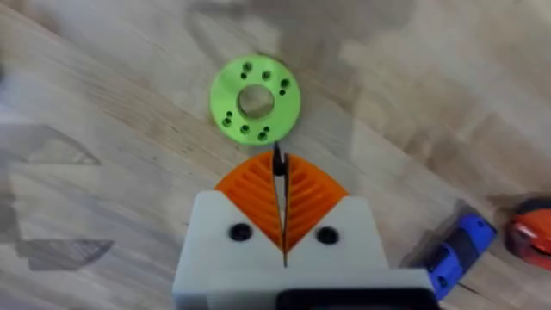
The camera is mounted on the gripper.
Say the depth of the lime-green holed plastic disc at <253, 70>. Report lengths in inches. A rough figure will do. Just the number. 12
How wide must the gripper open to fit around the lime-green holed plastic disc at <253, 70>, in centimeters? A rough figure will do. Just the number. 9
